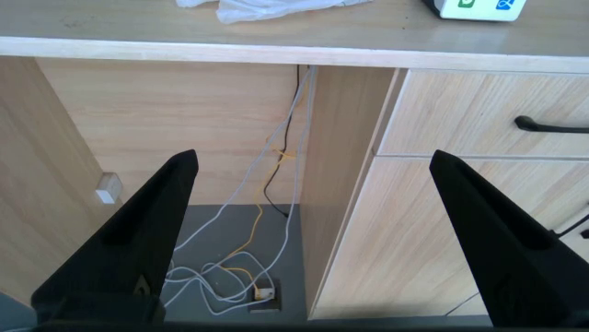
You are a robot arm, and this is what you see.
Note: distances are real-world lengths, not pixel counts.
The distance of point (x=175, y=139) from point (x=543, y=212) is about 95.8 centimetres.
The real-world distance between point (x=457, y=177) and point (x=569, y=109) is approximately 36.0 centimetres.
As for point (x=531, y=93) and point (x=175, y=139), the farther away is point (x=175, y=139).
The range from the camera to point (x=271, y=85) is 86.4 centimetres.
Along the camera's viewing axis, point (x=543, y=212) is 52.9 centimetres out.
